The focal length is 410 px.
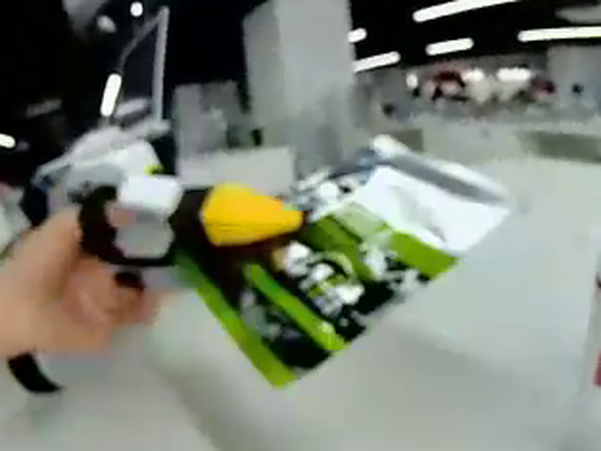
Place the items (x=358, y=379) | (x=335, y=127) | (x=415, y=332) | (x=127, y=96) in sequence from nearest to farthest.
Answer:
1. (x=358, y=379)
2. (x=415, y=332)
3. (x=127, y=96)
4. (x=335, y=127)

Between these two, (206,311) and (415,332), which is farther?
(206,311)

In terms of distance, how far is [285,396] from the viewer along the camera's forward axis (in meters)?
0.21

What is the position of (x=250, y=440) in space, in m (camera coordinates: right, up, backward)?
(-0.028, -0.103, -0.179)

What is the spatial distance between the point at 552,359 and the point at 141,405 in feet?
0.81

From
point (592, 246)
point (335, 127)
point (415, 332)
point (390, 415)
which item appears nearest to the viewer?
point (390, 415)

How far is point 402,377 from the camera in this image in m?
0.21

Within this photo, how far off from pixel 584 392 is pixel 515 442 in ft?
0.16

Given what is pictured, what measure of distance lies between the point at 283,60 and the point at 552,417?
3.96m

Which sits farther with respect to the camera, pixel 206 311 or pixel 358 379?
pixel 206 311

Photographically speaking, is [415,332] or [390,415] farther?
[415,332]

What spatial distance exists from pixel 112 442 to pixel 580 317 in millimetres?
305

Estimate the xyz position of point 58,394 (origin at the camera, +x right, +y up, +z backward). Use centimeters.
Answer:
(-18.5, -11.3, -24.5)

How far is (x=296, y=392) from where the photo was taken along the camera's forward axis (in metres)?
0.21

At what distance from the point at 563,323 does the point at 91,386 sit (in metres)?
0.33

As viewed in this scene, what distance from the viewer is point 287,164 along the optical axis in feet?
7.23

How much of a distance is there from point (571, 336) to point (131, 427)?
0.890 feet

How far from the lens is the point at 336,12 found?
3.99 m

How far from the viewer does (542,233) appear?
396 millimetres

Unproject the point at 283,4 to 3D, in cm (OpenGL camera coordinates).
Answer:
(-25.9, 225.7, -374.3)

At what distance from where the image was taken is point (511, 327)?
23.1 cm

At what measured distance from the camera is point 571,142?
2.12 meters

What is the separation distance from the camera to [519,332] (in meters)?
0.22
